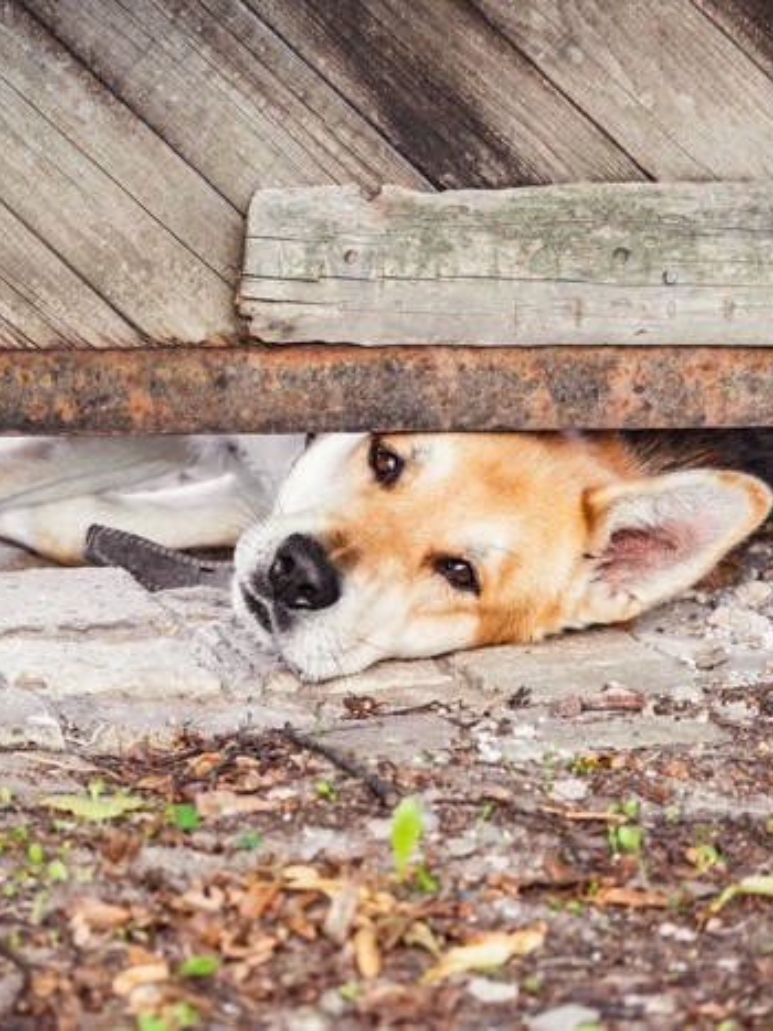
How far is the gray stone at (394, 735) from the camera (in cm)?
374.8
